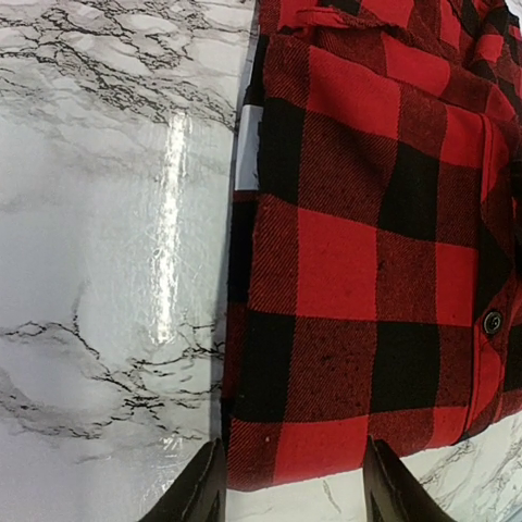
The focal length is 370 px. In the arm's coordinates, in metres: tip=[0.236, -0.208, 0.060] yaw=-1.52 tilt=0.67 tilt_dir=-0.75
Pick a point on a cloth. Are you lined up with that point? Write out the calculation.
Cloth: pixel (385, 320)
Going straight down, the gripper lands at: (250, 422)
Error right in the picture ≈ 0.059 m
Error up in the picture ≈ 0.032 m
Picture right, in the arm's axes = (cos(yaw), sin(yaw)) = (cos(-1.52), sin(-1.52)) = (0.051, -0.999)
Picture up, in the arm's axes = (-sin(yaw), cos(yaw)) = (0.999, 0.051)
Move = error right * picture right + error up * picture up = 0.059 * (0.051, -0.999) + 0.032 * (0.999, 0.051) = (0.035, -0.057) m
New position = tip + move = (0.236, -0.208) + (0.035, -0.057) = (0.271, -0.265) m
Distance to move = sqrt(0.035^2 + (-0.057)^2) = 0.067 m
Lined up (within 0.02 m)? 0.067 >= 0.02, so no
